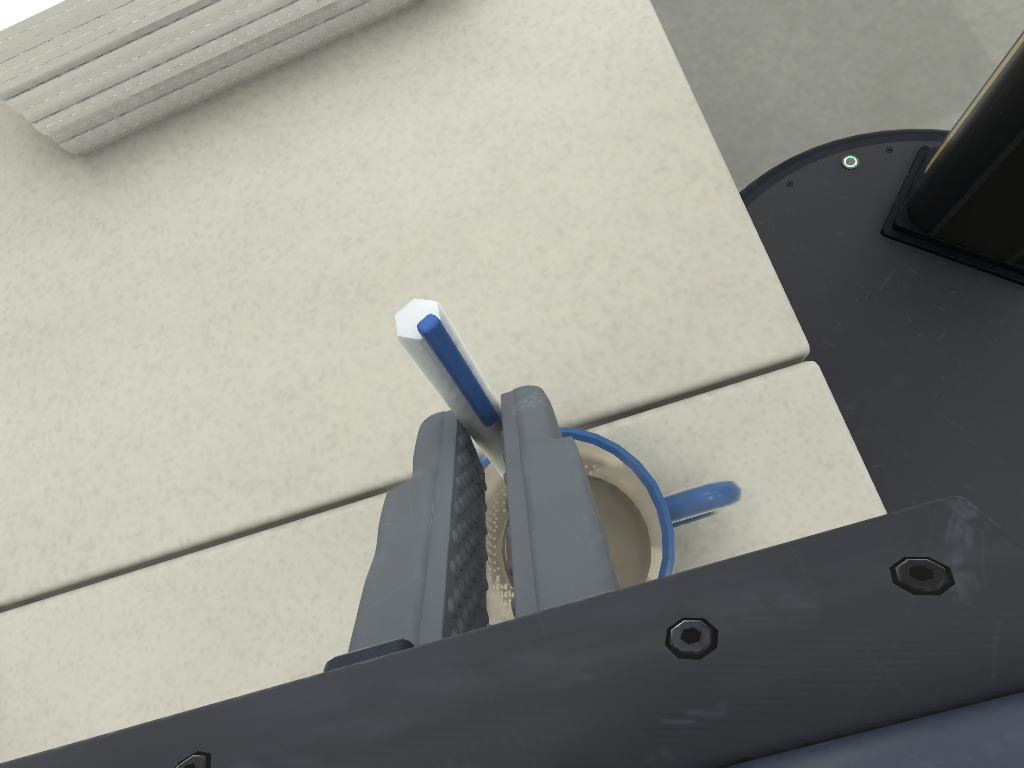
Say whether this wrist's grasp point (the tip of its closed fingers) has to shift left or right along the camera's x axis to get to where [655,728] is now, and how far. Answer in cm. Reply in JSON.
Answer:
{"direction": "right", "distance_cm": 1.6}

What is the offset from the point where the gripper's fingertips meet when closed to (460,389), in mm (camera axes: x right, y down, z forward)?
(-5, -11, -30)

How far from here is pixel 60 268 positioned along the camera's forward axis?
409 mm

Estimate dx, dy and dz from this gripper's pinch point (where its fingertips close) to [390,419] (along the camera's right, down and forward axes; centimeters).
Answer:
(-6.0, 0.7, 18.5)

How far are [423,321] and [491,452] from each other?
2.28 inches

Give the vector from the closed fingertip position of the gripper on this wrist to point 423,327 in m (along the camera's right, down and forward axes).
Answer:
(-0.010, -0.022, -0.048)

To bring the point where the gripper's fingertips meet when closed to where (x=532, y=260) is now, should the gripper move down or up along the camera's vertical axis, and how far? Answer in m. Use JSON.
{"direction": "up", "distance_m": 0.080}

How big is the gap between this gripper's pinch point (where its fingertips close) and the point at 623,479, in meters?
0.121

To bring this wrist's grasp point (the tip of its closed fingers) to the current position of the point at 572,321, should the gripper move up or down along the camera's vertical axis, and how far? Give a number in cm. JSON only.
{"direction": "up", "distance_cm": 4.5}

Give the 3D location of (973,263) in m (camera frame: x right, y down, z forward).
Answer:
(0.549, -0.143, 0.758)

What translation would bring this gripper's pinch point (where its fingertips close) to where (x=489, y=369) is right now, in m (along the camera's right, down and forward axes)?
(-0.007, -0.020, 0.183)

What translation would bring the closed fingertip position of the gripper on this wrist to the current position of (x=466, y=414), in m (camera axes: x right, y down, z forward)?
(-0.005, -0.006, -0.016)

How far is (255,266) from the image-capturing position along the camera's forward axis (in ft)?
1.256

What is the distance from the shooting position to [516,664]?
0.061 meters

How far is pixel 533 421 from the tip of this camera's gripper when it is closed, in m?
0.025

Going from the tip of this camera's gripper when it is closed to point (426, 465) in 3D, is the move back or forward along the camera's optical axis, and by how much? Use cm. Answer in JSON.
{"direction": "back", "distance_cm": 2.5}

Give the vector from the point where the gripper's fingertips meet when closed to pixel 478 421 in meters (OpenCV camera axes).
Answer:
(-0.003, -0.004, -0.014)

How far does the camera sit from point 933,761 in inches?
1.67
